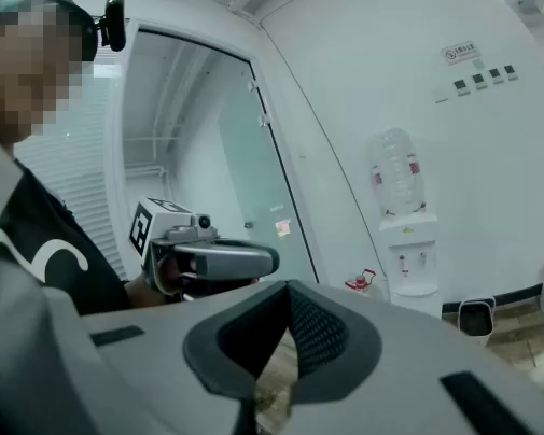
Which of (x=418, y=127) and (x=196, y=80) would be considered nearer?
(x=418, y=127)

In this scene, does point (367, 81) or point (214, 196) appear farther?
point (214, 196)

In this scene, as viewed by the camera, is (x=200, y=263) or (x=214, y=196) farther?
(x=214, y=196)

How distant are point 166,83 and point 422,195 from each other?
331.1cm

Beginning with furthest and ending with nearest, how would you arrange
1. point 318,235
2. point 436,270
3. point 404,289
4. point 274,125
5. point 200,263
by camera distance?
point 318,235, point 274,125, point 404,289, point 436,270, point 200,263

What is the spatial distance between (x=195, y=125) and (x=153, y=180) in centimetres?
190.4

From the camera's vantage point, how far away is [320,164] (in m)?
1.134

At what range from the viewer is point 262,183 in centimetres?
131.3

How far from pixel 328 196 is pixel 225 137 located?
4.225ft

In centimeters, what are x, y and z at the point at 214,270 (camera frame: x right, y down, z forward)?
(-5.0, 4.7, 13.9)

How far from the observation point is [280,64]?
1107 mm

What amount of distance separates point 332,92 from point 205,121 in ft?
6.375

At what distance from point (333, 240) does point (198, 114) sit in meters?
2.703

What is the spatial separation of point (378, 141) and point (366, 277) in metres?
0.853

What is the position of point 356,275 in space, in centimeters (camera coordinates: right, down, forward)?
(60.2, 43.3, 106.7)

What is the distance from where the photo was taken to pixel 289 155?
1.095 meters

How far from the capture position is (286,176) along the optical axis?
3.524 feet

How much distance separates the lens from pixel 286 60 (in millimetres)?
1075

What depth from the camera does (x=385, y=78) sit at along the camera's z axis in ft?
2.171

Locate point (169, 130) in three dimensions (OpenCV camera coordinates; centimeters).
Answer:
(-216.4, -173.5, 287.1)

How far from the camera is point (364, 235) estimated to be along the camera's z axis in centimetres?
102.8

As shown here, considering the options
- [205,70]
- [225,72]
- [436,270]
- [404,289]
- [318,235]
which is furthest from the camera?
[205,70]

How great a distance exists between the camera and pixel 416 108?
0.607 m
